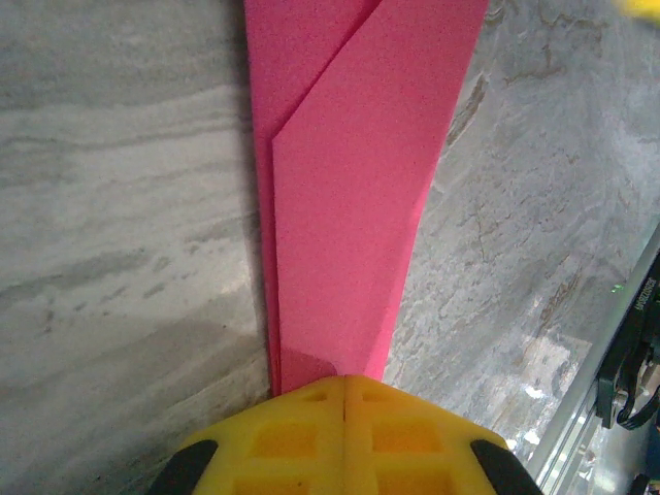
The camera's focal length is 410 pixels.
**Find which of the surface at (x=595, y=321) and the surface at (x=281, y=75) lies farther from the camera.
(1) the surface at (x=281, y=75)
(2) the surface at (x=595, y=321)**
(2)

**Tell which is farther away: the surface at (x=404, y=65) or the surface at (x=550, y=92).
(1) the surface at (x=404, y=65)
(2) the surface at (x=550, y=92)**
(2)

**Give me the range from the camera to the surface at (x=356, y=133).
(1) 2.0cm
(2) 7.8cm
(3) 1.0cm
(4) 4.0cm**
(2)

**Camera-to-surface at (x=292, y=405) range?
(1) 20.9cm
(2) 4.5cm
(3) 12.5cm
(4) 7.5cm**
(4)

